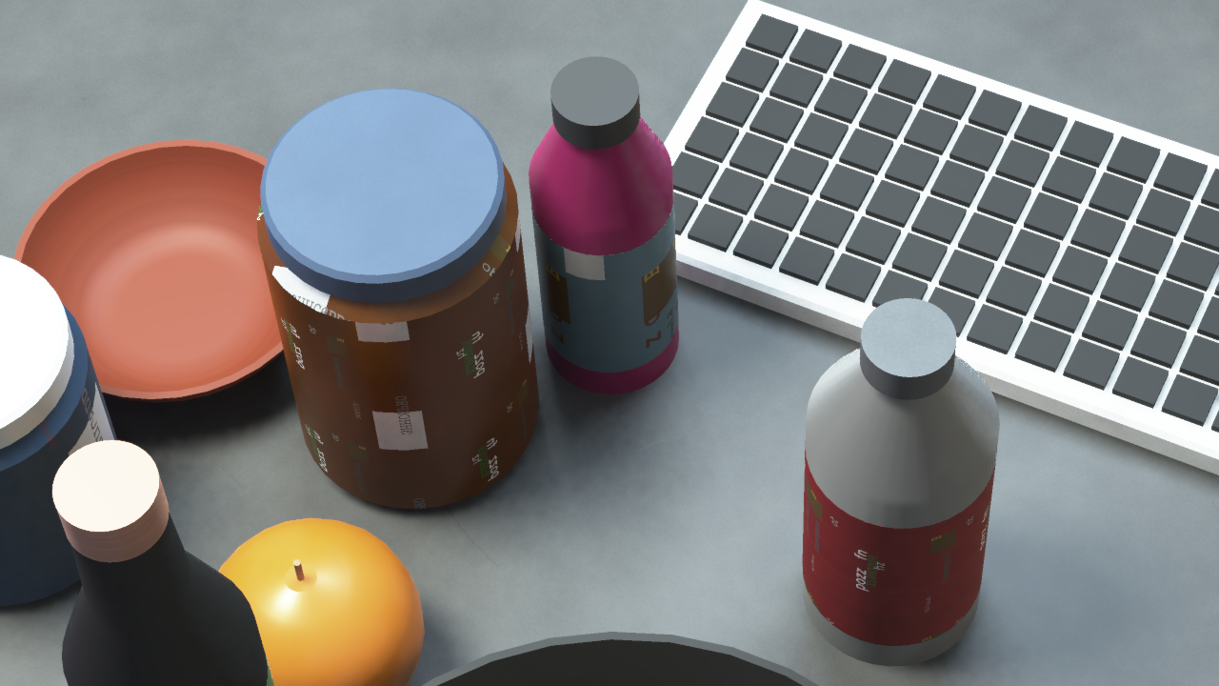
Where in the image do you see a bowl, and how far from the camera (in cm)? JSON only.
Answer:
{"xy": [161, 268], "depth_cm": 117.8}

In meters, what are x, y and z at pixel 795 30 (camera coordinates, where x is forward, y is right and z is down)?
(1.215, 0.074, -0.124)

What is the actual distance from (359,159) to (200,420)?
164 mm

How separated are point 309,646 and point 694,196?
10.25 inches

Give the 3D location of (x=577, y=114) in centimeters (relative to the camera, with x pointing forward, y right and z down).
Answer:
(102.7, -1.1, -7.7)

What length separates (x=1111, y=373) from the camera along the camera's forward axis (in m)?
1.121

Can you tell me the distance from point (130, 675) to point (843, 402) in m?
0.244

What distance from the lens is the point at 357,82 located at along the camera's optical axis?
123.1 cm

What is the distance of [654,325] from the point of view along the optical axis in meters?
1.115

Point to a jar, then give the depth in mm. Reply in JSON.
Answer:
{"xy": [400, 296], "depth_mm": 1006}

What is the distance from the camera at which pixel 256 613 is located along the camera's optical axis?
1.019 meters

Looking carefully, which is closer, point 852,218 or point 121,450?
point 121,450

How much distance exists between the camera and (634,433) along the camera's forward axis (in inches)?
44.55

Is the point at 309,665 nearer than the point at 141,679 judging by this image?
No

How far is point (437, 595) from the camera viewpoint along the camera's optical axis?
1.096 metres

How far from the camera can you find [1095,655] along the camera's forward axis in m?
1.072

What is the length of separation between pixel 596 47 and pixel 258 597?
31.8 cm

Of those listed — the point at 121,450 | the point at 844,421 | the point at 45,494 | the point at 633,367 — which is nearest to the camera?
the point at 121,450

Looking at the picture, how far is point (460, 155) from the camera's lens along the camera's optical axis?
102.4cm
